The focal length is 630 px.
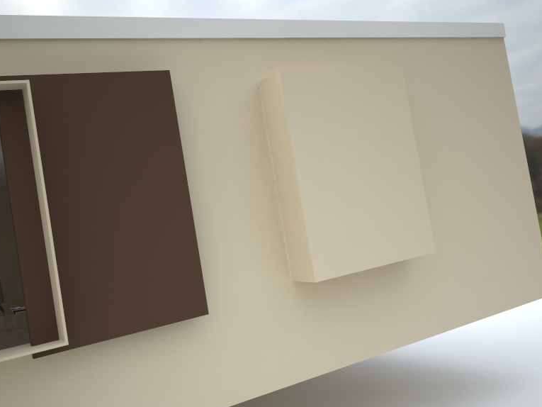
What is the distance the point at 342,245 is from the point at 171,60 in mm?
1606

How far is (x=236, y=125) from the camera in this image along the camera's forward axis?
4080 mm

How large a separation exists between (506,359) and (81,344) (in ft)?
14.9

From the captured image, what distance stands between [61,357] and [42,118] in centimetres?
129

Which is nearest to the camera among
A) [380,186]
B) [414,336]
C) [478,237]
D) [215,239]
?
[215,239]

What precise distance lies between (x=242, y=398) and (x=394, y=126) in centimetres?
208

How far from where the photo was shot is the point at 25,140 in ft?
10.8

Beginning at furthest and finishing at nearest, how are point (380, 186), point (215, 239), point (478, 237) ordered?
point (478, 237) → point (380, 186) → point (215, 239)

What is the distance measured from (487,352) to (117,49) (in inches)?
196

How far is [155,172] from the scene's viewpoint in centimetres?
363

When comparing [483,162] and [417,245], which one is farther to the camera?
[483,162]

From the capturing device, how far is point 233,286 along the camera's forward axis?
13.0 feet

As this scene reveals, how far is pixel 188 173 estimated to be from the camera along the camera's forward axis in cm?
388

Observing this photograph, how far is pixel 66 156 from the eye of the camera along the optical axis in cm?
338

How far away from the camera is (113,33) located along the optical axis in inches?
145

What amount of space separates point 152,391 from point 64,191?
1254 millimetres

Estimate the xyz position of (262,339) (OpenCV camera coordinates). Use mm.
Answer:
(-55, 867, 4041)

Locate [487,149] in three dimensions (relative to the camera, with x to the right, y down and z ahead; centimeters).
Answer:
(182, -45, 528)

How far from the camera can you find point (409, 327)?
15.3ft

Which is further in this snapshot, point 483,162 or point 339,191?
point 483,162

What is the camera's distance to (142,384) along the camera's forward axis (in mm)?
3621

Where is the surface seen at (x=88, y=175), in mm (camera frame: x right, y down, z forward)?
(-1002, -154, 3435)

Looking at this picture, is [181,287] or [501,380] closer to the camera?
[181,287]
